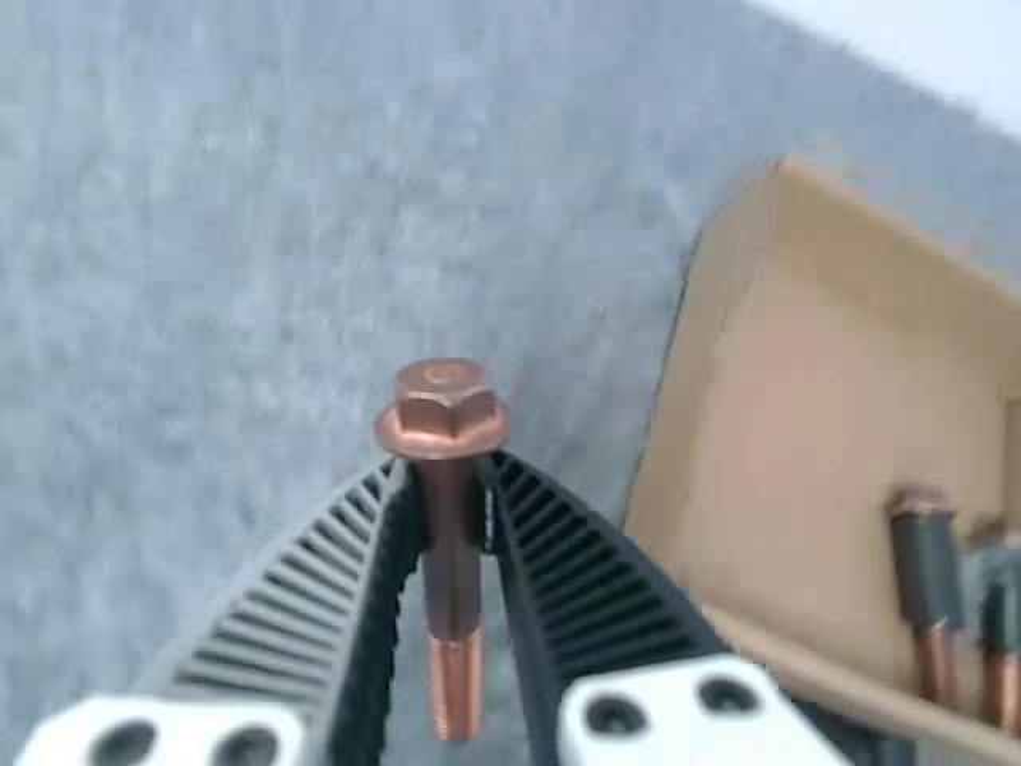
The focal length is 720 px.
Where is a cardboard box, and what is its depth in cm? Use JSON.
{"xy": [846, 359], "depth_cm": 28.4}
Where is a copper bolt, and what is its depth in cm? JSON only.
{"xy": [444, 422], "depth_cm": 11.5}
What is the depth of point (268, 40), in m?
0.24
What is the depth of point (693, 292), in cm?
26.1
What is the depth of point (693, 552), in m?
0.24
